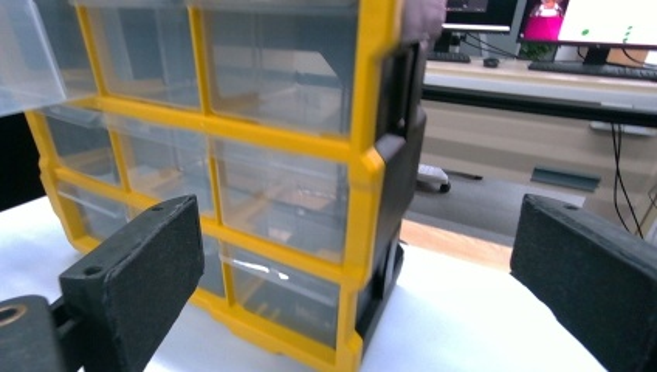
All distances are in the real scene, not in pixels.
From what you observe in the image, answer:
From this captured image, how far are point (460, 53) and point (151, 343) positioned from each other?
179.5 centimetres

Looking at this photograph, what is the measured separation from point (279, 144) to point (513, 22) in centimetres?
158.2

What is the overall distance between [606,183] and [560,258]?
4.792ft

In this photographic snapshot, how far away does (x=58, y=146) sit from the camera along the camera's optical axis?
0.367 meters

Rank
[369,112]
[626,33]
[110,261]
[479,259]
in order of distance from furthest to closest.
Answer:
[626,33] > [479,259] > [369,112] > [110,261]

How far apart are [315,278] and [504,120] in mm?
1236

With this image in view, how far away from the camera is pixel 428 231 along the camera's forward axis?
52.5 cm

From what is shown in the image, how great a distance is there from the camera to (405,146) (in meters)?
0.244

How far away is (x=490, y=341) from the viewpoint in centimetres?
32.7

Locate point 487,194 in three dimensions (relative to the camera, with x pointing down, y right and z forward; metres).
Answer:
(0.051, 0.918, 1.936)

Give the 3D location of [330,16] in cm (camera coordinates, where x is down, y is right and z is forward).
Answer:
(-9.3, 0.2, 18.4)

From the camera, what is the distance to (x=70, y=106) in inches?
12.45

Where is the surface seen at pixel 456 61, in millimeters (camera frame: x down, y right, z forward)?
(-544, 561, 1467)

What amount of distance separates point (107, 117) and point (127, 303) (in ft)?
0.956

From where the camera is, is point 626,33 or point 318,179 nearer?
point 318,179

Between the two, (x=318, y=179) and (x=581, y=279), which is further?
(x=318, y=179)

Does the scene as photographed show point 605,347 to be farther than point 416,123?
No

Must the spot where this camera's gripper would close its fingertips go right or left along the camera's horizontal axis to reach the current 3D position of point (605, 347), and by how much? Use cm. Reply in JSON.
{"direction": "right", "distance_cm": 4.8}

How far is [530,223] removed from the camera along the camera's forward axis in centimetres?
8.7

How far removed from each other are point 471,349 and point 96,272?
34.5cm

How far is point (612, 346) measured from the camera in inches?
2.62

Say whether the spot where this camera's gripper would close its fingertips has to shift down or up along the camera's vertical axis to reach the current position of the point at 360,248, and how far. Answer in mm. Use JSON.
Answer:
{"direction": "down", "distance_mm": 35}

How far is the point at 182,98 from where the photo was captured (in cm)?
25.8

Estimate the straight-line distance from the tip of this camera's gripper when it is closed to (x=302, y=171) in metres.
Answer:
0.103

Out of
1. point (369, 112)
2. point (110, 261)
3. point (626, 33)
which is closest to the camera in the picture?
point (110, 261)

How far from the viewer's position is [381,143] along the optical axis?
210 millimetres

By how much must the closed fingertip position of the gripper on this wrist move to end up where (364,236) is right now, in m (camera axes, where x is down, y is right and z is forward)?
(0.026, 0.015, 0.104)
